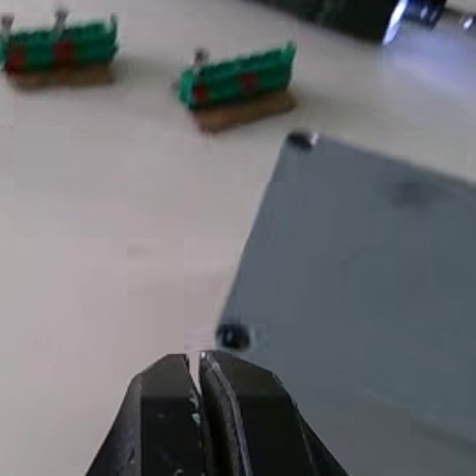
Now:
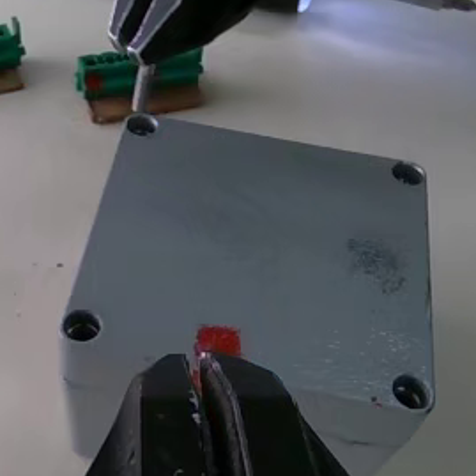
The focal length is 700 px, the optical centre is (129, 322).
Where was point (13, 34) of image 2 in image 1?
[109, 31]
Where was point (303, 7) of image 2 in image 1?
[389, 38]
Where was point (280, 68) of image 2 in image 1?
[365, 91]
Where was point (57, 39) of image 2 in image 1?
[148, 40]
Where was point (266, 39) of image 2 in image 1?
[349, 64]
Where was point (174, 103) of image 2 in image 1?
[261, 113]
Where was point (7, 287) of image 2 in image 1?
[89, 270]
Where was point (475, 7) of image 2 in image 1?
out of view
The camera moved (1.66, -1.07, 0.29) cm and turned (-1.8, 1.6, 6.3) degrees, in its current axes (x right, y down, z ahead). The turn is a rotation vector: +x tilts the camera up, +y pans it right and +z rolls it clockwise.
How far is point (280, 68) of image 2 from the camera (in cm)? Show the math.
Same point in image 1: (365, 91)
Lens distortion: small
With the camera's turn undone = (365, 91) rotated by (1.8, -1.6, -6.3) degrees = (318, 45)
Disparity in x = 318 - 280 = 38 px
Pixels from centre = 318 - 129 = 189 px
Depth = (focal length * move right - pixels from centre * move ahead) / disparity = (700 * 1.66 - 189 * 0.29) / 38 = (1162 - 54.81) / 38 = 1107.19 / 38 = 29.1 cm
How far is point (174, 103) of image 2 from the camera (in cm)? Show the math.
Same point in image 1: (261, 113)
Lens distortion: small
With the camera's turn undone = (261, 113) rotated by (1.8, -1.6, -6.3) degrees = (217, 78)
Disparity in x = 217 - 174 = 43 px
Pixels from centre = 217 - 129 = 88 px
Depth = (focal length * move right - pixels from centre * move ahead) / disparity = (700 * 1.66 - 88 * 0.29) / 43 = (1162 - 25.52) / 43 = 1136.48 / 43 = 26.4 cm
